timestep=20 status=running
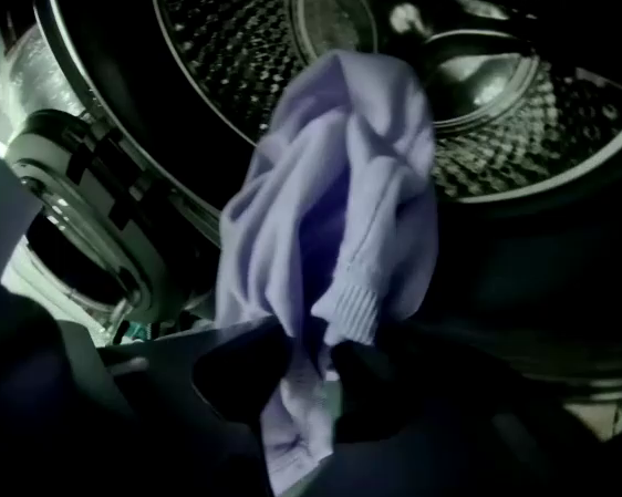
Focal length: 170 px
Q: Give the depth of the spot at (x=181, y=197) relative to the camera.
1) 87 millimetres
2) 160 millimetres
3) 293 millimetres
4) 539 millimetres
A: 2)
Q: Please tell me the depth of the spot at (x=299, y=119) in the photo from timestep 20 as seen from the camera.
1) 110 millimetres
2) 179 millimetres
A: 1)
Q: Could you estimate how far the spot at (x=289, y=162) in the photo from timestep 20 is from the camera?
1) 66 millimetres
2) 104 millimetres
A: 2)
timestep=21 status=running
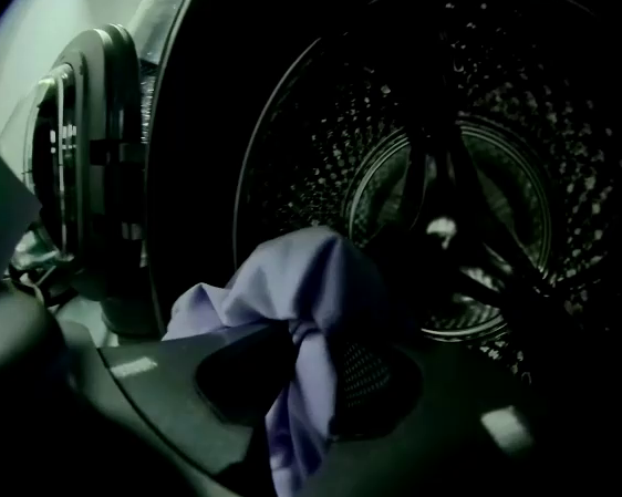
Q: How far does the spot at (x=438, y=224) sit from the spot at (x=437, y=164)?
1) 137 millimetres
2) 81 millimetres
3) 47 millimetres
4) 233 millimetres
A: 1)
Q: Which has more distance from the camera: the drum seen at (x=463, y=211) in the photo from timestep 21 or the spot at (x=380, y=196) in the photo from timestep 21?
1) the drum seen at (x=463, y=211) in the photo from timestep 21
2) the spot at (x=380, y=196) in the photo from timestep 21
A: 2)
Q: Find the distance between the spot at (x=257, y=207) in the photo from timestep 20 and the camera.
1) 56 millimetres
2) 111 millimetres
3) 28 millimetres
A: 2)
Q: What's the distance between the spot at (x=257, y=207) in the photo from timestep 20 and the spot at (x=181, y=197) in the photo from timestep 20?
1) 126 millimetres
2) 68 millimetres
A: 1)
